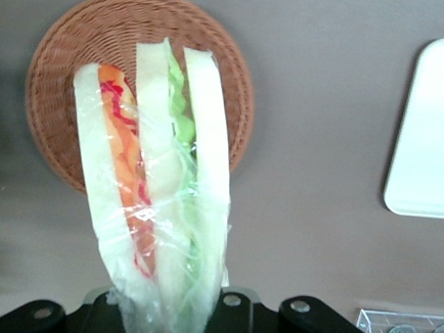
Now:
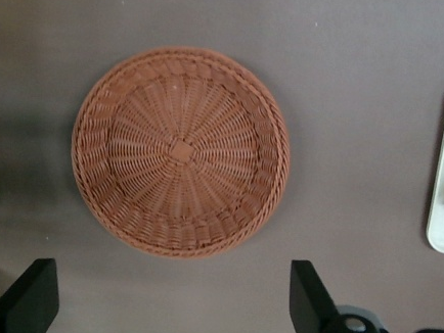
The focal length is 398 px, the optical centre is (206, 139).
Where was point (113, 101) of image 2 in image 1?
[70, 47]
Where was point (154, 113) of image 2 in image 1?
[115, 62]
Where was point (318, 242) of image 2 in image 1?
[278, 200]
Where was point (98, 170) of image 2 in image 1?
[55, 119]
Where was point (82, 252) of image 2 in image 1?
[39, 204]
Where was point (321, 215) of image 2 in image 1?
[283, 173]
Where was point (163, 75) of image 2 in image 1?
[125, 21]
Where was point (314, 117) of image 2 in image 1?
[281, 74]
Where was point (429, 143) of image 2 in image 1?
[393, 106]
